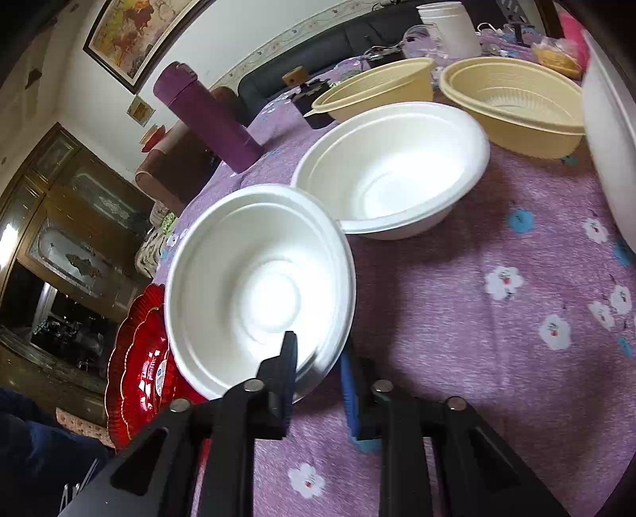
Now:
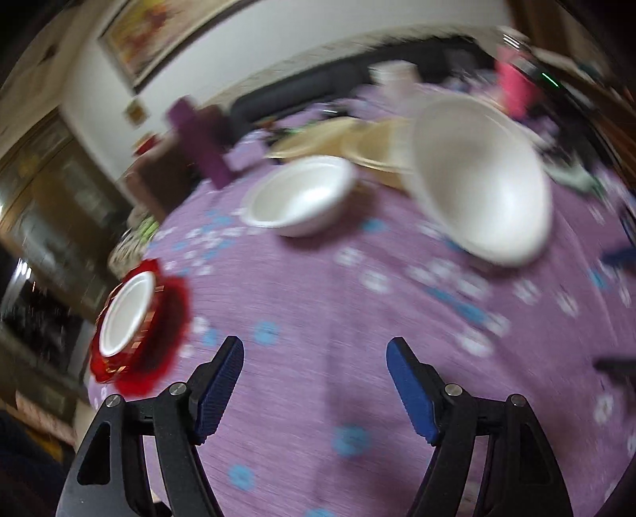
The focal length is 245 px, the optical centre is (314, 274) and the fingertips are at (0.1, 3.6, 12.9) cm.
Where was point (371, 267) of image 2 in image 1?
[544, 304]
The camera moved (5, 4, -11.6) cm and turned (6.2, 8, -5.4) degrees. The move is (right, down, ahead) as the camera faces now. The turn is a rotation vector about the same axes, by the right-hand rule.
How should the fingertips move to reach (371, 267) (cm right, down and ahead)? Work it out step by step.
Match in image 1: (544, 304)
Lens distortion: too large to triangulate
Depth ≈ 20.9 cm
Right of the camera = (x - centre x) · depth / focal length = (371 - 314) · 20.9 / 245 = 4.9 cm
Down from the camera = (y - centre y) · depth / focal length = (267 - 274) · 20.9 / 245 = -0.6 cm
From the fingertips = (right, down, depth) - fingertips = (4.9, -0.6, 20.9) - (0.1, 3.6, 12.9) = (4.8, -4.2, 8.0) cm
Between the fingers? no
